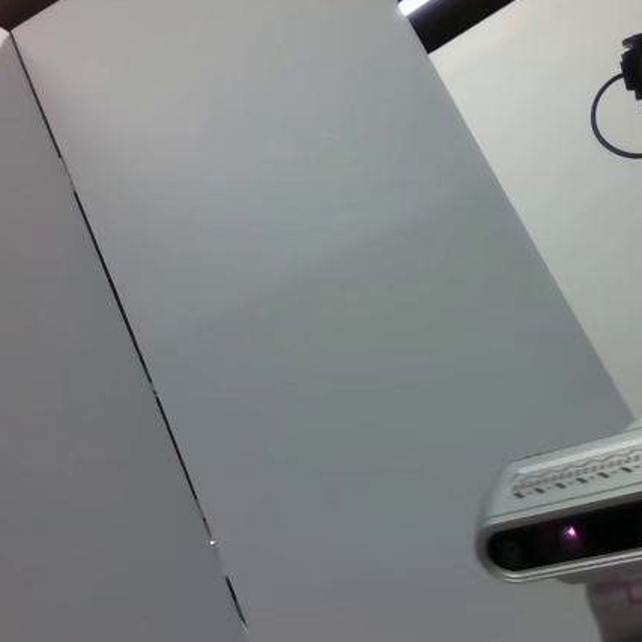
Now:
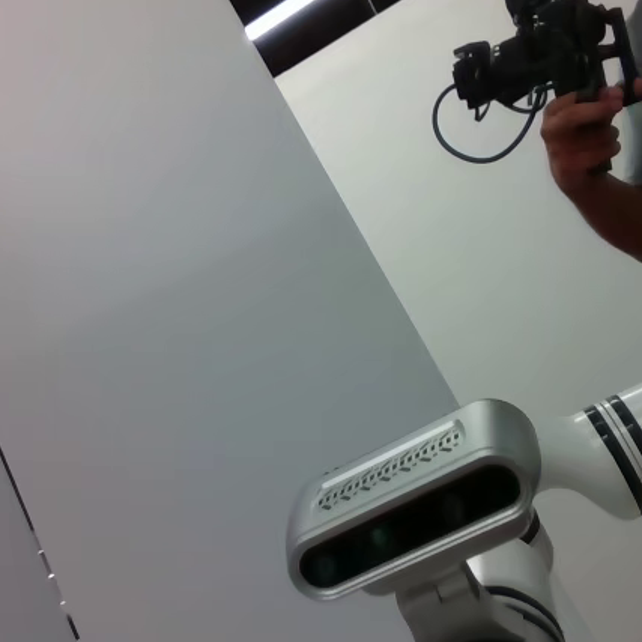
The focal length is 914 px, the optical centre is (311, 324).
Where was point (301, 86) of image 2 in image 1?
[448, 67]
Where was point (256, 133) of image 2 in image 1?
[413, 113]
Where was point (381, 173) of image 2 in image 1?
[529, 155]
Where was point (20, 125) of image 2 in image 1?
[185, 109]
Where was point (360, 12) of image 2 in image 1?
out of view
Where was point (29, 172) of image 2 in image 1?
[193, 154]
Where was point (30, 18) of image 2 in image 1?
[197, 6]
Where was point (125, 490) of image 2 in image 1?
[279, 462]
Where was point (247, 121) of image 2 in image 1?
[404, 101]
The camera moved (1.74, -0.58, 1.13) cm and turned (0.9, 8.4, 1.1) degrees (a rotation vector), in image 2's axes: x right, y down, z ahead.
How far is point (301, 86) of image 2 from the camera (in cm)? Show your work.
Same point in image 1: (448, 67)
Lens distortion: small
With the camera's turn undone = (448, 67) rotated by (-0.9, -8.4, -1.1) degrees = (308, 84)
Disparity in x = 308 - 301 = 7 px, too small to triangulate
Depth by eye ~ 267.6 cm
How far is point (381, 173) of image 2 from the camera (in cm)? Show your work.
Same point in image 1: (529, 155)
Lens distortion: small
With the camera's turn undone = (529, 155) rotated by (-0.9, -8.4, -1.1) degrees = (388, 171)
Disparity in x = 388 - 381 = 7 px, too small to triangulate
Depth by eye ~ 255.4 cm
